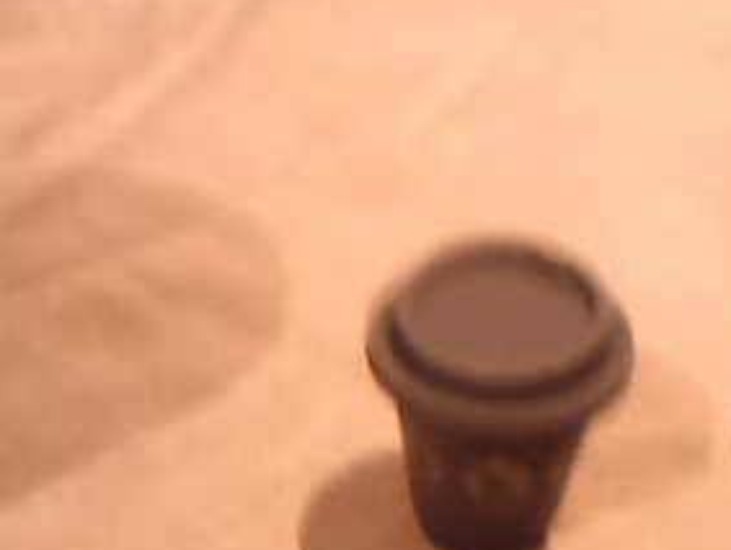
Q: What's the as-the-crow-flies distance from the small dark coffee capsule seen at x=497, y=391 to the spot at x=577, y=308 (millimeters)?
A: 19mm
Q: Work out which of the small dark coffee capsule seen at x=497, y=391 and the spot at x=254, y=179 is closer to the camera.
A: The small dark coffee capsule seen at x=497, y=391
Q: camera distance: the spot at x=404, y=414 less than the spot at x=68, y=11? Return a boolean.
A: True
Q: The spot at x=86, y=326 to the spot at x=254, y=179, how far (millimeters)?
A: 55mm
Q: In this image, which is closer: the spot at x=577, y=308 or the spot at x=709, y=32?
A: The spot at x=577, y=308
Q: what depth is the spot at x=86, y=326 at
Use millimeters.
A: 211mm
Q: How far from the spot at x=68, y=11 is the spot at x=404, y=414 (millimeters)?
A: 190mm
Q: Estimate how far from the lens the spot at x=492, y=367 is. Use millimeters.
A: 146mm
